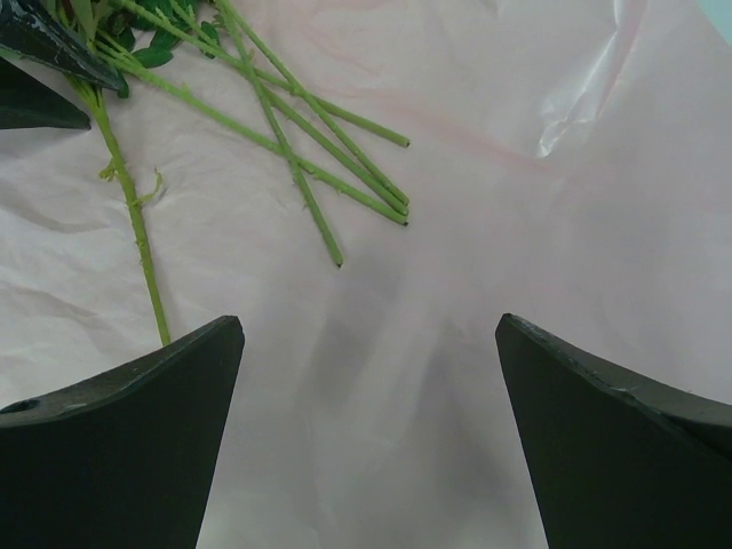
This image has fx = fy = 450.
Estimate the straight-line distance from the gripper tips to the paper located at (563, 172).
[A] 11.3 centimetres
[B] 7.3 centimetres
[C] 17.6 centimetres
[C]
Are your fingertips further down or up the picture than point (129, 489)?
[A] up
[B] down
[A]
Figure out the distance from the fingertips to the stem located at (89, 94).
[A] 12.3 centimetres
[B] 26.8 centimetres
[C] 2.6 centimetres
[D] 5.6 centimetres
[B]
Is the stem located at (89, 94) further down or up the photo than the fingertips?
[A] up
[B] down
[A]
